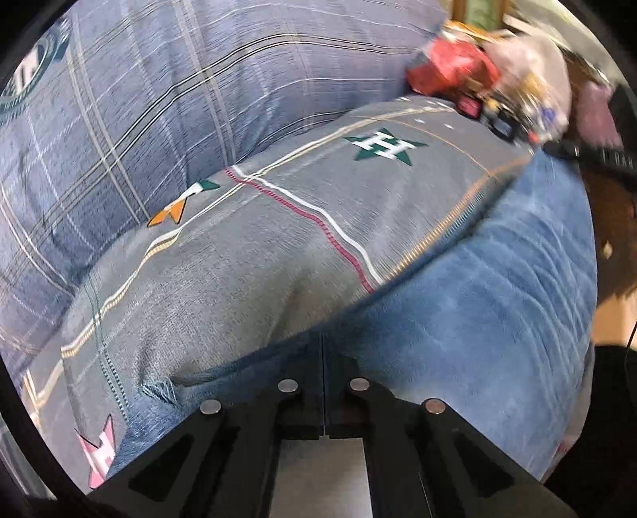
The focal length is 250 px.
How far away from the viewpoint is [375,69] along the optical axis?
382 mm

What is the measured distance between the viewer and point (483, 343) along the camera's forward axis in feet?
0.459

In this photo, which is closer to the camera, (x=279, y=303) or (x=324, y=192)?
(x=279, y=303)

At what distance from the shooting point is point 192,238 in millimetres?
210

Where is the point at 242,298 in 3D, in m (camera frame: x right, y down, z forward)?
(-0.054, 0.019, 0.170)

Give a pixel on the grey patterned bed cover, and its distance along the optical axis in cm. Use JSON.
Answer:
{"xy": [247, 279], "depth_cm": 17.9}

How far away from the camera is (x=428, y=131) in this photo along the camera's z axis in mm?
301

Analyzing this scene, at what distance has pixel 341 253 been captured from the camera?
18.4 cm

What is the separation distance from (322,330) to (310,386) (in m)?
0.069

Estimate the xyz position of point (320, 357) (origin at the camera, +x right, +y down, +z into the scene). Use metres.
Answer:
(0.001, 0.036, 0.099)

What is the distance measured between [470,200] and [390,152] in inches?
4.41

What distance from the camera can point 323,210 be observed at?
21.2 cm

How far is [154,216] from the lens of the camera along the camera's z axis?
245 millimetres

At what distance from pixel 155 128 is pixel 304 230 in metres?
0.220

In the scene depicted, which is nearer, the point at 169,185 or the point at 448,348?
the point at 448,348

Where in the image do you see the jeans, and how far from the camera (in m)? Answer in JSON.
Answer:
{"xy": [478, 311], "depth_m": 0.153}

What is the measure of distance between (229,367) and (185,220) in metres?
0.171

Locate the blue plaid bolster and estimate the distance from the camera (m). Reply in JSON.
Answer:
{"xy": [178, 91], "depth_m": 0.195}

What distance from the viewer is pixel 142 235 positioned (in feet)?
0.743

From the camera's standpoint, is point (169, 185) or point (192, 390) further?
point (169, 185)
